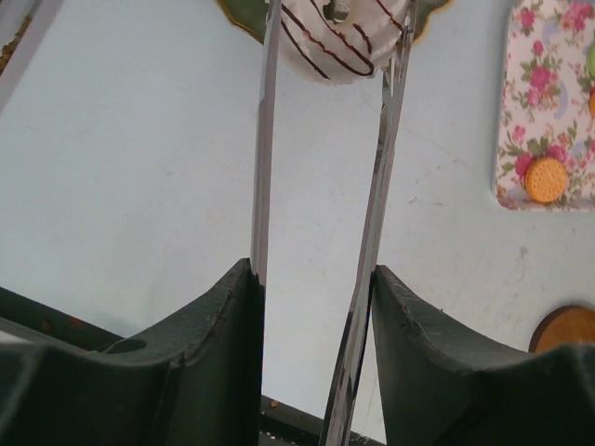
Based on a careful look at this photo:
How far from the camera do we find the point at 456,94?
394 millimetres

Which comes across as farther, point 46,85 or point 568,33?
point 568,33

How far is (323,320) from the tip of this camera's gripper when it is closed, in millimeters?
272

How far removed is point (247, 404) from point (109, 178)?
29.1 cm

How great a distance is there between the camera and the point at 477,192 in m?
0.415

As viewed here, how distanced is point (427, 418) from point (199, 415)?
0.043m

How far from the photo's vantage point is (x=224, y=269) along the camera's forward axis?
0.383 m

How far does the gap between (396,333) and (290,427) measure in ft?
1.229

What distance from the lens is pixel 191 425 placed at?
0.071 metres

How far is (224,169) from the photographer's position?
369 mm

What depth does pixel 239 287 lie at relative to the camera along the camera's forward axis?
119mm

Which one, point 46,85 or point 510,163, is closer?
point 46,85

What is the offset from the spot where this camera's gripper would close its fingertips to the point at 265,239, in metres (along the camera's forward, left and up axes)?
(0.231, 0.037, 0.003)

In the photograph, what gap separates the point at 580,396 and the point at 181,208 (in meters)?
0.359

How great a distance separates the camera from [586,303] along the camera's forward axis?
462mm

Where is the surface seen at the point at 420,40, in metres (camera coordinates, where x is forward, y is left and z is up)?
(0.379, -0.120, 0.177)

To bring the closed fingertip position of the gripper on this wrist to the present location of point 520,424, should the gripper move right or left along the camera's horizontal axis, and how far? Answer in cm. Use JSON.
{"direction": "right", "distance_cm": 1.9}

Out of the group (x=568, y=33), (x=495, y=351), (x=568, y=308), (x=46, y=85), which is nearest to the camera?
(x=495, y=351)

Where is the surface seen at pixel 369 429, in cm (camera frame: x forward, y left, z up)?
(43.6, -8.0, -22.9)

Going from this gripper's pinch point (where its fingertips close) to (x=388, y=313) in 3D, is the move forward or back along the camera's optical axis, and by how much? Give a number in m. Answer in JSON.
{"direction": "back", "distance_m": 0.038}

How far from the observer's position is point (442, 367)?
0.208 feet

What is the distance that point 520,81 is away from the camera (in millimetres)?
401

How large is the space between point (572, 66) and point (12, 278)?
582mm

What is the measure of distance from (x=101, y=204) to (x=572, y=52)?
1.622 ft

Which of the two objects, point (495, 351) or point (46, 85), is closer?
point (495, 351)

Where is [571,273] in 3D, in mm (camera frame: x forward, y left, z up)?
(452, -326, -60)

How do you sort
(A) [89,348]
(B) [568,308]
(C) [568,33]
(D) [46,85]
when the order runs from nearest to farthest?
(D) [46,85] < (A) [89,348] < (C) [568,33] < (B) [568,308]
